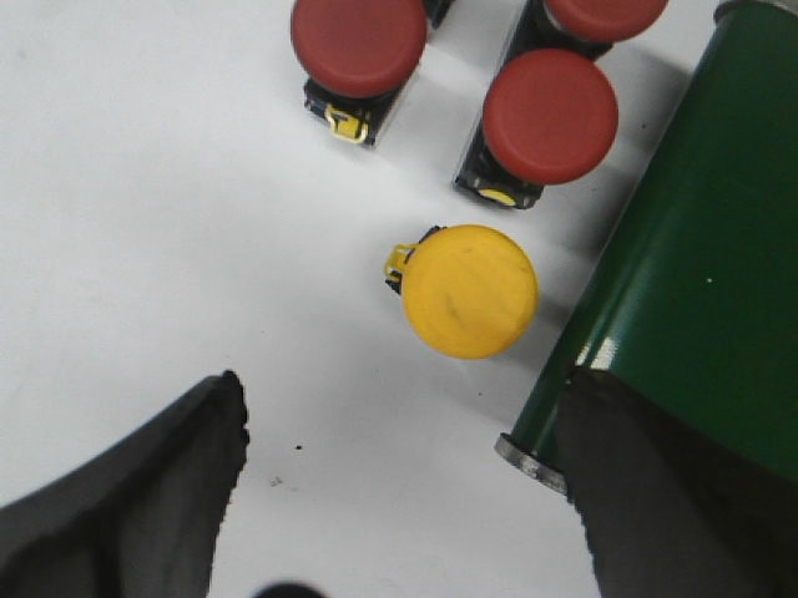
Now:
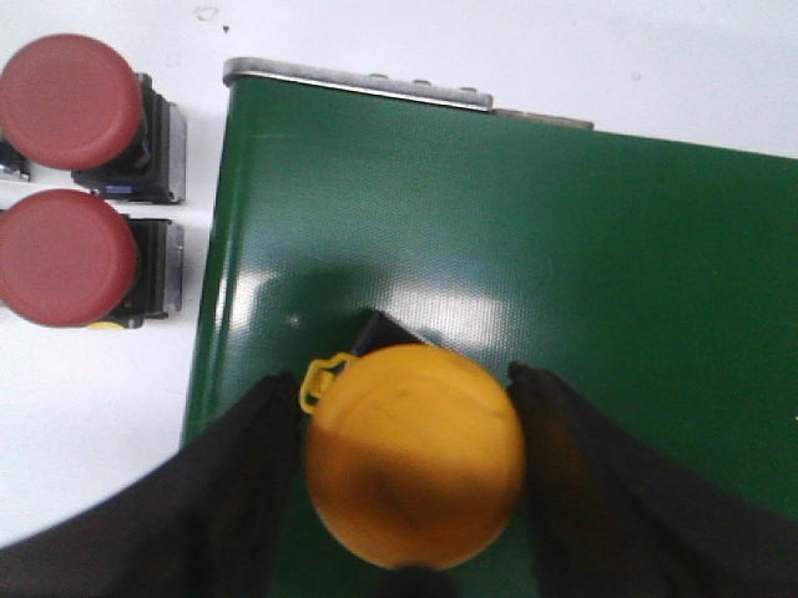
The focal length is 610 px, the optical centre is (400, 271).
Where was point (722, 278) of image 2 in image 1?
out of view
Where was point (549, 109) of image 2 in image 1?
out of view
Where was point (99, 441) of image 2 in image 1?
hidden
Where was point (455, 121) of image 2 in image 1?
out of view
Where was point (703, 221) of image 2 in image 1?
out of view
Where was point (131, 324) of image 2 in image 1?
[525, 202]
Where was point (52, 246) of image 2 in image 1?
[556, 100]
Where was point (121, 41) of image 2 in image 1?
out of view
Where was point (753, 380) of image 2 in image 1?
out of view
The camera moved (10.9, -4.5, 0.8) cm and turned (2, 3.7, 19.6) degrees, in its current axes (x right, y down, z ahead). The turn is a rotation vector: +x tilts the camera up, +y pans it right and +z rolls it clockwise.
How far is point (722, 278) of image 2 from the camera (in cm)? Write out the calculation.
Same point in image 1: out of view, so can't triangulate
Depth by eye ≈ 19.1 cm
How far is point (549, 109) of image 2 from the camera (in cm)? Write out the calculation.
Same point in image 1: out of view, so can't triangulate
Depth by eye ≈ 26.1 cm
